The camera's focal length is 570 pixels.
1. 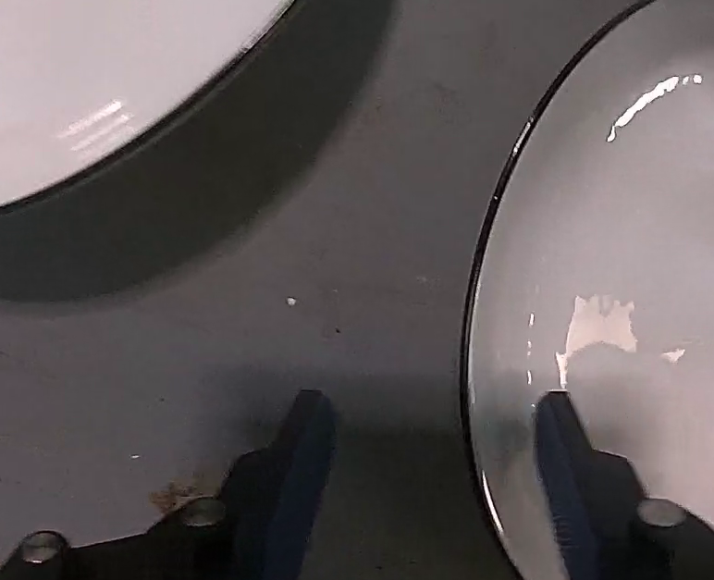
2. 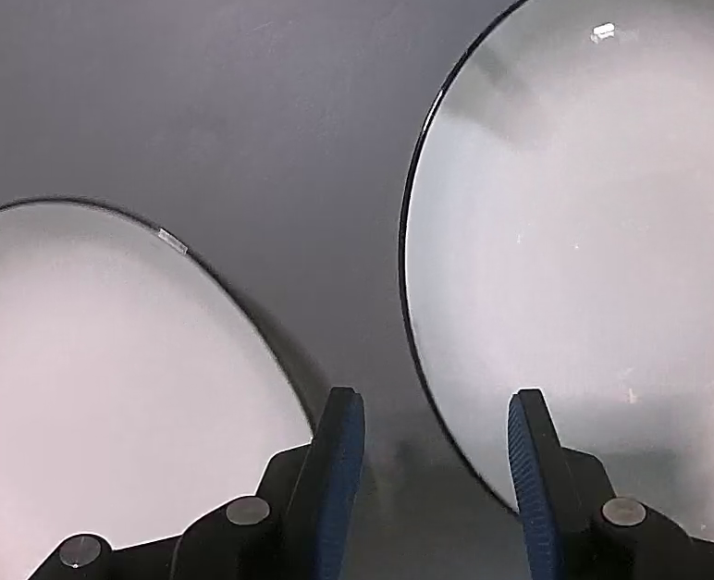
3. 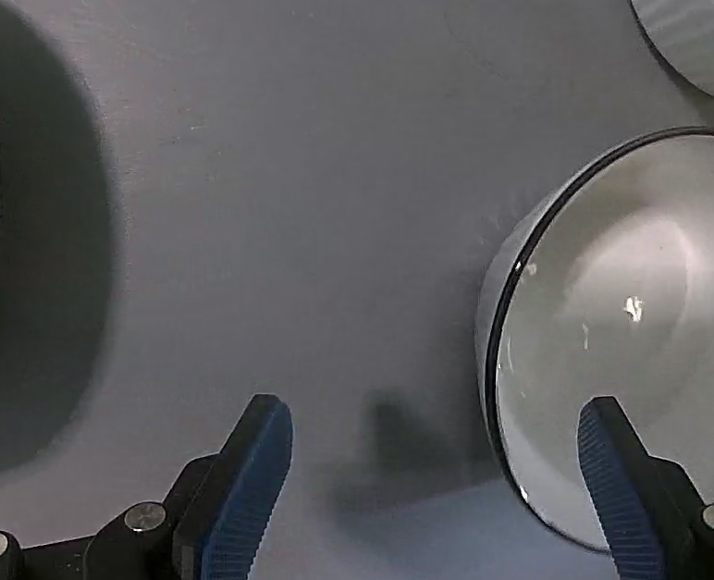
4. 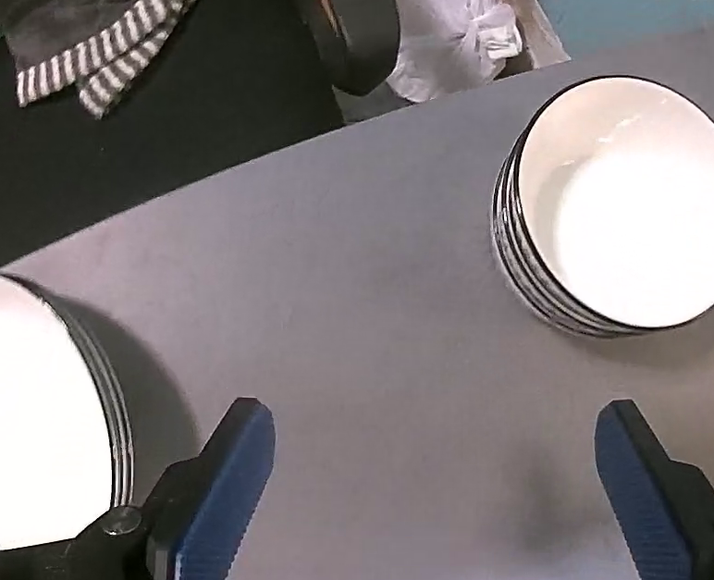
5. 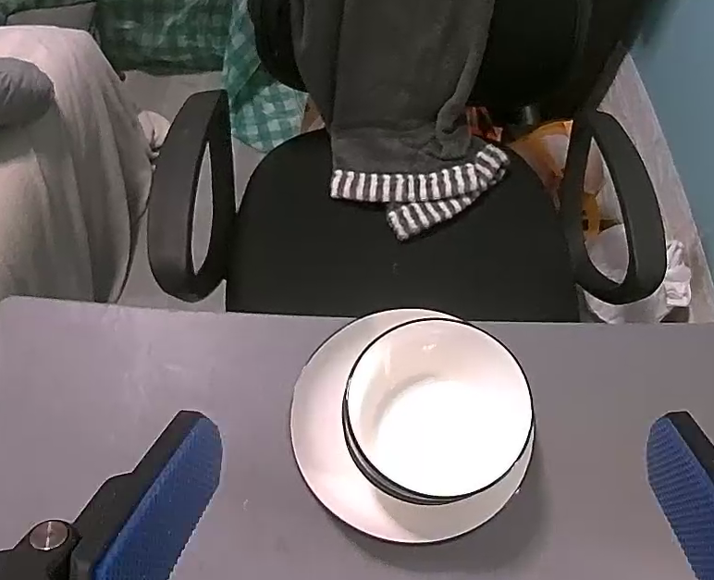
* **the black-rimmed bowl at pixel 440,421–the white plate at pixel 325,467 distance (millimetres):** 107
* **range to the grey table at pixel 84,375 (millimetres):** 441
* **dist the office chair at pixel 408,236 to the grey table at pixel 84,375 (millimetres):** 472
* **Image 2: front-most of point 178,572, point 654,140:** point 178,572
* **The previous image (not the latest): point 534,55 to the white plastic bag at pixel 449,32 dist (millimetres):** 124
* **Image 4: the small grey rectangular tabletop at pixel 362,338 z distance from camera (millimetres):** 296
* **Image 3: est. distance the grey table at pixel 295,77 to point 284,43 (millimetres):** 12
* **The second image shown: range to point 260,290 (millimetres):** 193
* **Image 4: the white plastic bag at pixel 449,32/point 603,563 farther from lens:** white plastic bag at pixel 449,32
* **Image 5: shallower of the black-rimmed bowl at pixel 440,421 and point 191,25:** black-rimmed bowl at pixel 440,421
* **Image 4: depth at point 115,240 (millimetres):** 304
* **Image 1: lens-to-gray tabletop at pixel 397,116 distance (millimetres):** 143
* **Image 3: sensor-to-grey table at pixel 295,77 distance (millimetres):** 166
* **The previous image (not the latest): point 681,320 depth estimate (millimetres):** 198
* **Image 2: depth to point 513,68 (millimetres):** 153
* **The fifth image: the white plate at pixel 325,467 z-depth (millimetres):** 390
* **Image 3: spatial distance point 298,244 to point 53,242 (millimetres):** 82
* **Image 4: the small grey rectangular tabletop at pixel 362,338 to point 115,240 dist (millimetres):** 151
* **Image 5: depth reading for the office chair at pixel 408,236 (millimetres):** 772
